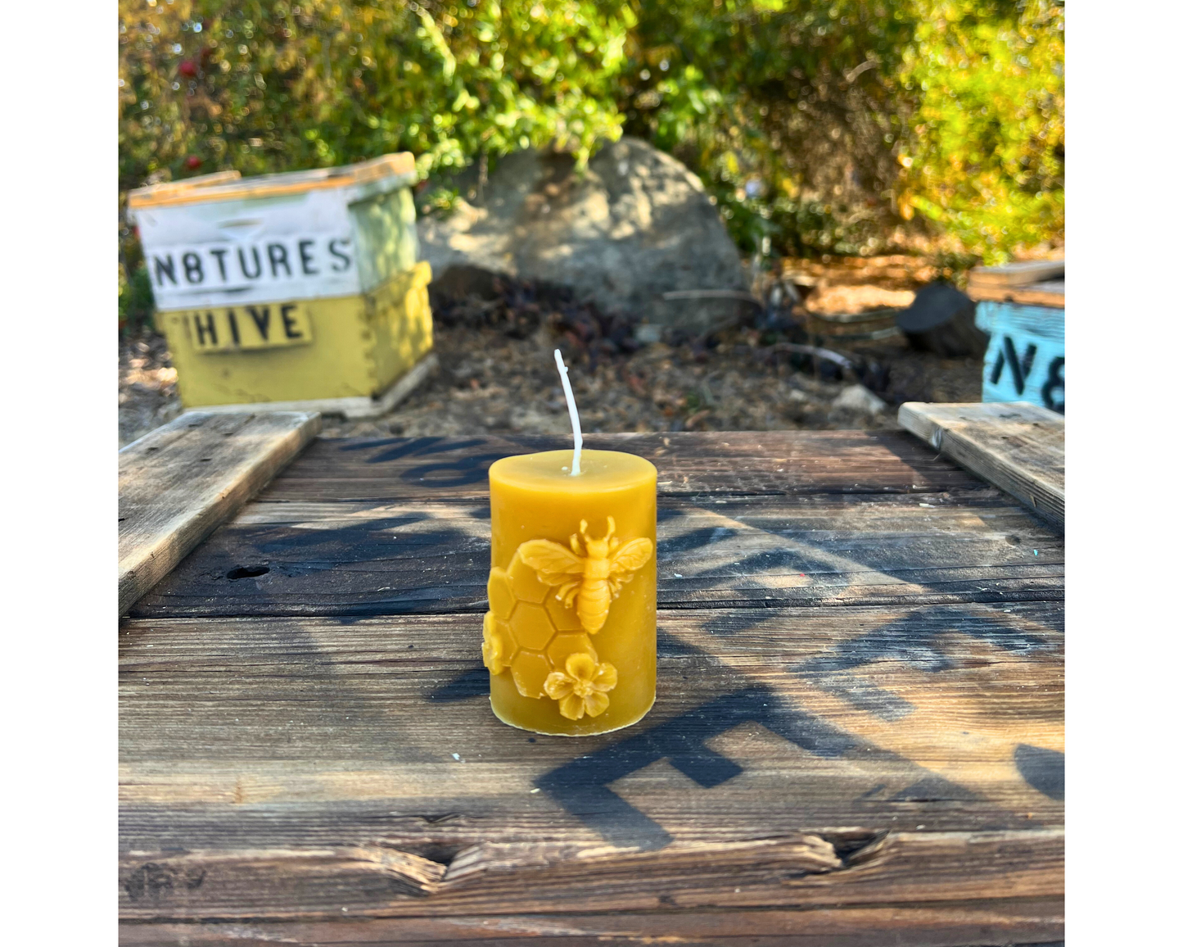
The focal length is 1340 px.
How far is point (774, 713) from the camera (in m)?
1.192
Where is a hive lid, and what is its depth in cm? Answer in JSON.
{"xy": [273, 183], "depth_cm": 268.6}
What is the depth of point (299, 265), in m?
2.615
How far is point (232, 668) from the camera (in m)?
1.239
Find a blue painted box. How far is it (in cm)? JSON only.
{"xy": [1022, 353], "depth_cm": 217.0}
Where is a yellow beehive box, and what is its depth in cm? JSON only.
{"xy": [291, 287], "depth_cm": 263.6}
